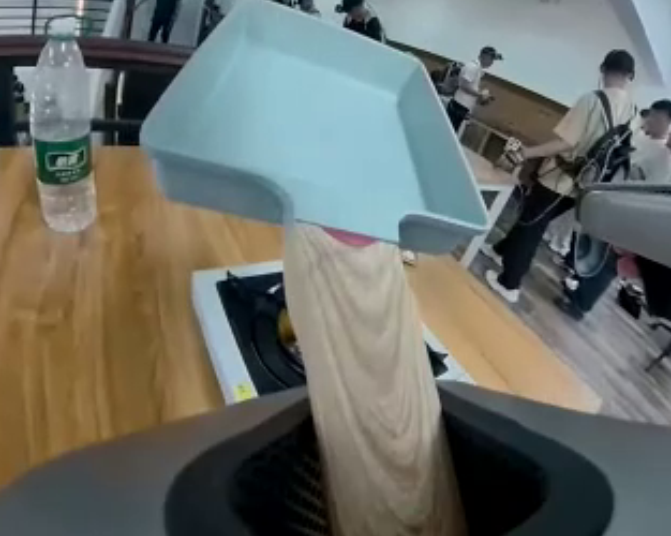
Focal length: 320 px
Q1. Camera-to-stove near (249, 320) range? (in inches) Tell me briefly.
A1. Close to 14 in.

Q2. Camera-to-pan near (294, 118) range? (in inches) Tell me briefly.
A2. Close to 7 in.

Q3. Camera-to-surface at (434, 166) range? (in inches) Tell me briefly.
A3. Close to 7 in.

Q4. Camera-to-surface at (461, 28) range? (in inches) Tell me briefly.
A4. Close to 156 in.

